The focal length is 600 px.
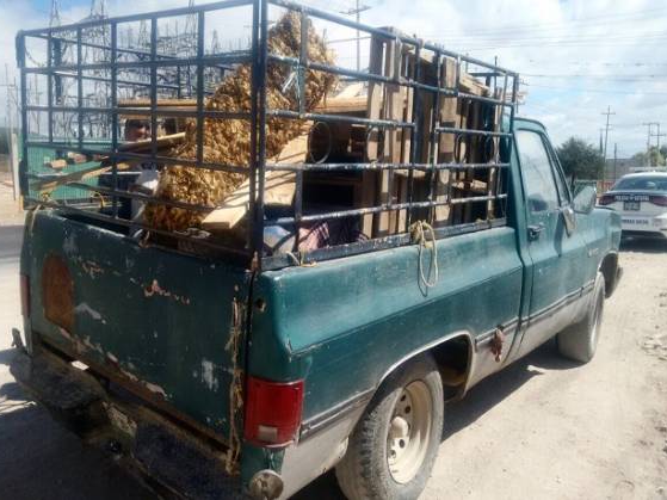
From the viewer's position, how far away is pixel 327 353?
2256 mm

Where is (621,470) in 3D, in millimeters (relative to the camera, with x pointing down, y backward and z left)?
(1311, -3581, -1708)

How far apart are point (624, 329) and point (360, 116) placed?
185 inches

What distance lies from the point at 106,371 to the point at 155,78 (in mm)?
1388

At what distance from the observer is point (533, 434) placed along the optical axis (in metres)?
4.01

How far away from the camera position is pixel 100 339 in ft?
9.39

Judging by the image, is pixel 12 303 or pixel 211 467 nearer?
pixel 211 467

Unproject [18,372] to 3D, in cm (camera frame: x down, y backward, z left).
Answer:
(65, -319, 166)

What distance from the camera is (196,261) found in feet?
7.76

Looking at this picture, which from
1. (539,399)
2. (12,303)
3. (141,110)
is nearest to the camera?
(141,110)

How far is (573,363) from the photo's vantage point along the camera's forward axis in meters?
5.47

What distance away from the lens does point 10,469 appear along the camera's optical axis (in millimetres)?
3308

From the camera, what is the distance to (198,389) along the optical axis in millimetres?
2391

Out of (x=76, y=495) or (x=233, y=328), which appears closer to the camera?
(x=233, y=328)

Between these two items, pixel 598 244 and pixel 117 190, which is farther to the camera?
pixel 598 244

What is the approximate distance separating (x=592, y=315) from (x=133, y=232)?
4.08m

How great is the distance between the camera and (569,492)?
11.0 ft

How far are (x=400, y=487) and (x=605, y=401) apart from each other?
2424mm

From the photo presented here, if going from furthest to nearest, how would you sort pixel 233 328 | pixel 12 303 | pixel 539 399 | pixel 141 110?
pixel 12 303
pixel 539 399
pixel 141 110
pixel 233 328

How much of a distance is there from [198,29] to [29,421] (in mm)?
2842

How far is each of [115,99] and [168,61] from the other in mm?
599

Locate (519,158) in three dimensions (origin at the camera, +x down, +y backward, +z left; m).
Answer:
(-0.60, -3.95, -1.22)

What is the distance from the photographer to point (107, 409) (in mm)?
2786
